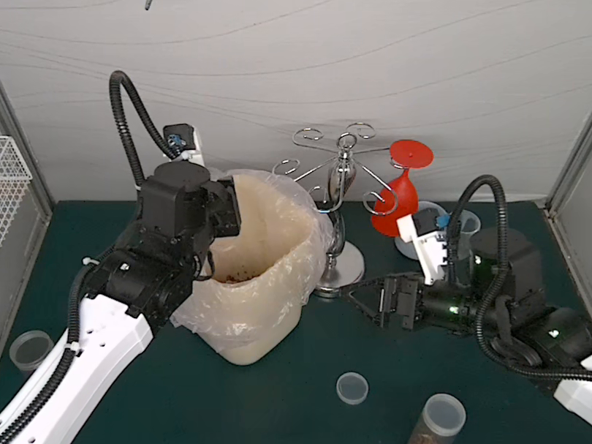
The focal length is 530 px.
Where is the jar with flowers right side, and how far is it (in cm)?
(444, 415), 74.1 cm
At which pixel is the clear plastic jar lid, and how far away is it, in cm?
(351, 388), 94.7 cm
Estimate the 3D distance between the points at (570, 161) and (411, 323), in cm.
77.9
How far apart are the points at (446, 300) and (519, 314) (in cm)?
8.5
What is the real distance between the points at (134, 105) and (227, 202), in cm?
15.7
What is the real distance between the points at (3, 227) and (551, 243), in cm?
107.9
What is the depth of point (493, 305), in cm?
56.6
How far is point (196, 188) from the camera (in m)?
0.533
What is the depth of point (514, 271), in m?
0.538
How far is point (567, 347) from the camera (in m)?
0.525
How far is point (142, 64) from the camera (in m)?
1.011
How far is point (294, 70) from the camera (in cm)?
101.4
